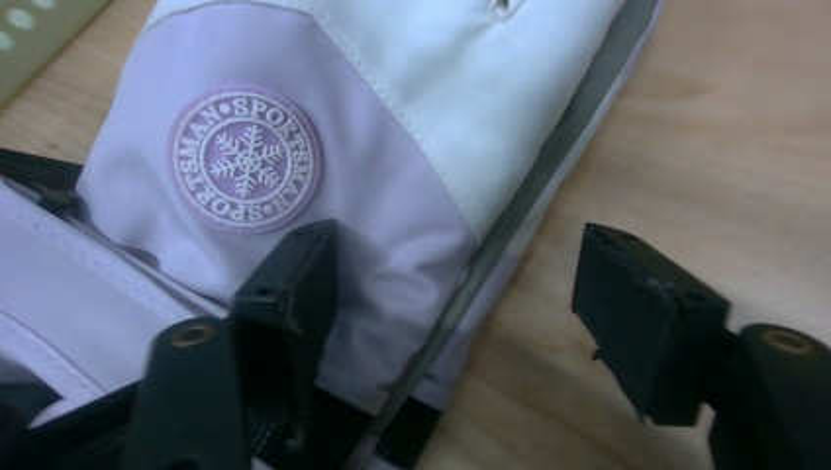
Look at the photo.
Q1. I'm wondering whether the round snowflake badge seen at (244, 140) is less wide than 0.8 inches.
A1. No.

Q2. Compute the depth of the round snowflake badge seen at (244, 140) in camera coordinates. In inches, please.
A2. ~3.7 inches.

